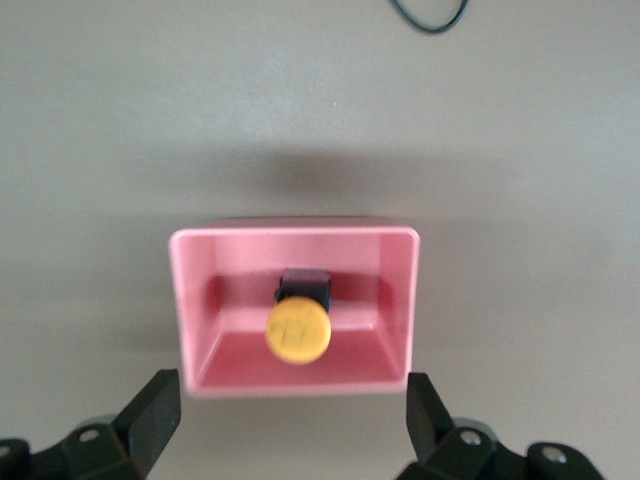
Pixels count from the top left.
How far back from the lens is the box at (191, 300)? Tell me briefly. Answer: Looks like 24 centimeters.
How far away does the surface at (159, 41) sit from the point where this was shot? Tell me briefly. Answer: Around 26 centimeters.
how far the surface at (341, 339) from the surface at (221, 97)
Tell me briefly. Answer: Around 20 centimeters.
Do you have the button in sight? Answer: yes
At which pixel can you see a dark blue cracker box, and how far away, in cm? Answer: This photo doesn't show any dark blue cracker box.
